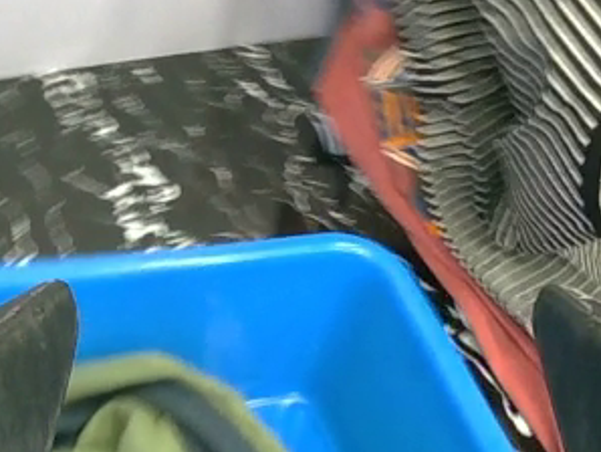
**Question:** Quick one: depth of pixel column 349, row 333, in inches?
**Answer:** 19.5

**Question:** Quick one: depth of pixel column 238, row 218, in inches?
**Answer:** 26.3

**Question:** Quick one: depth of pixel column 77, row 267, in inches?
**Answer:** 16.7

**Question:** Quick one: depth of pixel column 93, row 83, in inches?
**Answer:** 30.4

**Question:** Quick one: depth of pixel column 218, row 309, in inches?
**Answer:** 18.7

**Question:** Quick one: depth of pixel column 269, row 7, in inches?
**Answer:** 34.4

